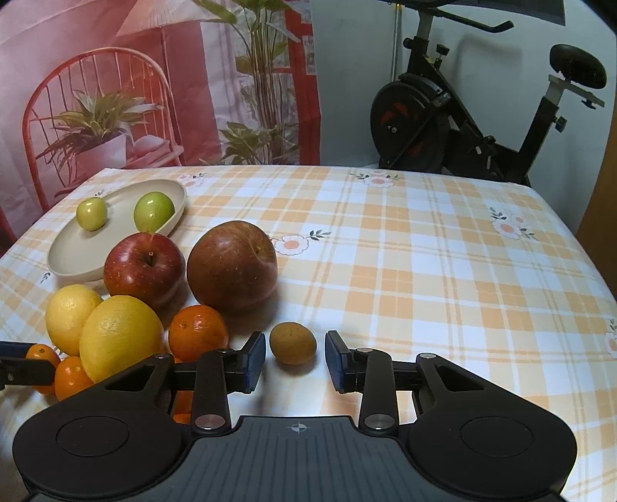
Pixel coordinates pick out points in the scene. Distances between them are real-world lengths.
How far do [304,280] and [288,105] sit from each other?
811 mm

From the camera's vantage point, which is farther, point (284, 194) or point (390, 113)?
point (390, 113)

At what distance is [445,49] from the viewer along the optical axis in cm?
73.9

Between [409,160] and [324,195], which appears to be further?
[409,160]

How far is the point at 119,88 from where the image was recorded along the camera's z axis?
500mm

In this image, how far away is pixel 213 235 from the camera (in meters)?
0.185

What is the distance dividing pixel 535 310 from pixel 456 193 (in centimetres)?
19.5

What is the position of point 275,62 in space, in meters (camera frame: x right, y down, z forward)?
(-0.061, -0.639, 0.720)

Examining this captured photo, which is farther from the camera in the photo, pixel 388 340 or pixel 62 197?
pixel 62 197

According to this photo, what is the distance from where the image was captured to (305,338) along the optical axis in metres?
0.163

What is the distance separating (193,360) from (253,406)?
0.045 m

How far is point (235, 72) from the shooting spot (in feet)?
2.211

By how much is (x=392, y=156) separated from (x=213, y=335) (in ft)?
4.428

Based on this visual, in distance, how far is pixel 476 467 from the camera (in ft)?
0.120

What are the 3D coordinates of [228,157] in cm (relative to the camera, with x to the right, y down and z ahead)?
(-20.4, -34.3, 81.8)

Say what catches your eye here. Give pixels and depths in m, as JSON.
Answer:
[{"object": "exercise bike", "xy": [463, 128], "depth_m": 0.698}, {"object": "small brownish fruit", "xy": [293, 343], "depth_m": 0.162}, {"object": "plate", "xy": [77, 259], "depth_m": 0.278}, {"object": "orange-checked cloth", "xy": [424, 270], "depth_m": 0.222}]

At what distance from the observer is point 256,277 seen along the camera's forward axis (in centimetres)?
17.9

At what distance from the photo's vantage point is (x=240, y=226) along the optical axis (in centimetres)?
19.0
